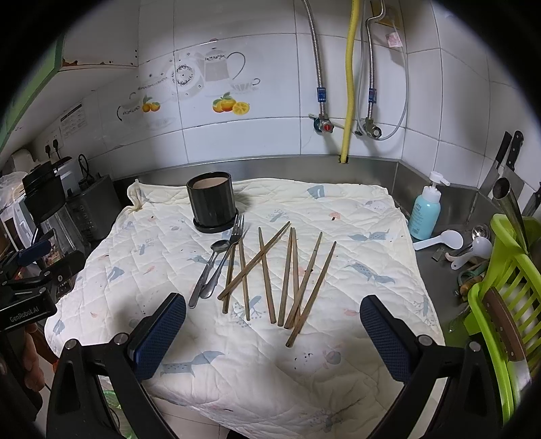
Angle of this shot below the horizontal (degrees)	33
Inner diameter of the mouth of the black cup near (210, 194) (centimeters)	9.9
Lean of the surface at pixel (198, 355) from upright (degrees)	90
